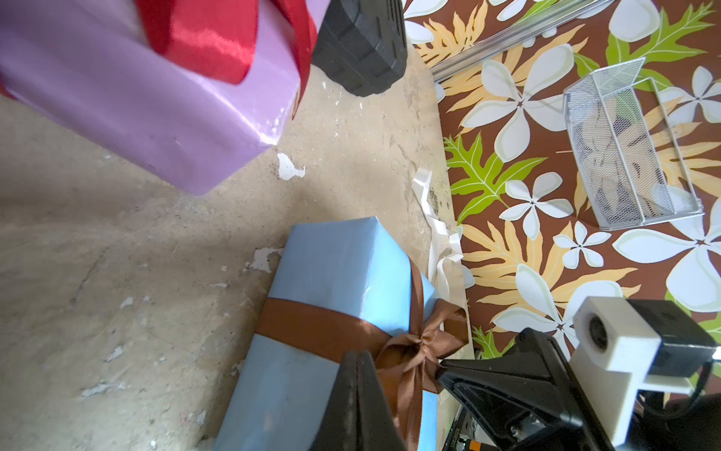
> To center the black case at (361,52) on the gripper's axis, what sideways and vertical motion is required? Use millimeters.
3 to the right, then 114 up
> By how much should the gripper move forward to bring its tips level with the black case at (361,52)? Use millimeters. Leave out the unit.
214
